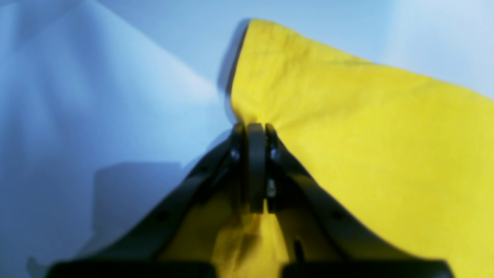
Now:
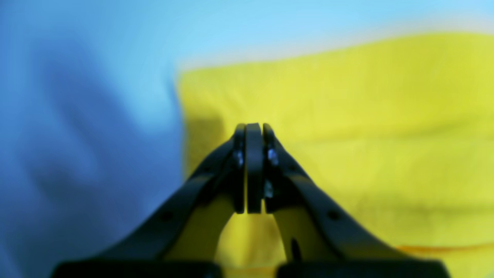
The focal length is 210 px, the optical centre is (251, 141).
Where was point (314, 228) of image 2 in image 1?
on the gripper
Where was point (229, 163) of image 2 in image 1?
on the gripper
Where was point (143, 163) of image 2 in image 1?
out of view
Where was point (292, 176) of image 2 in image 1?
on the gripper
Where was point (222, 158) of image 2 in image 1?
on the gripper
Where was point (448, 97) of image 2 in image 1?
out of view
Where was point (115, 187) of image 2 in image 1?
out of view
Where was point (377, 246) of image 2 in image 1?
on the gripper
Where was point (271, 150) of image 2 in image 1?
on the gripper
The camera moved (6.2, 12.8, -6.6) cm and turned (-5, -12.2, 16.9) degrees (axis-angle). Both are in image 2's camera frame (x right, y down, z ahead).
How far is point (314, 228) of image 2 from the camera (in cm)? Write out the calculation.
Same point in image 1: it moves with the camera, so can't triangulate
Estimated depth: about 6.0 cm
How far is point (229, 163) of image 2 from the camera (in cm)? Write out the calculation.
Same point in image 1: it moves with the camera, so can't triangulate
Estimated depth: about 9.1 cm
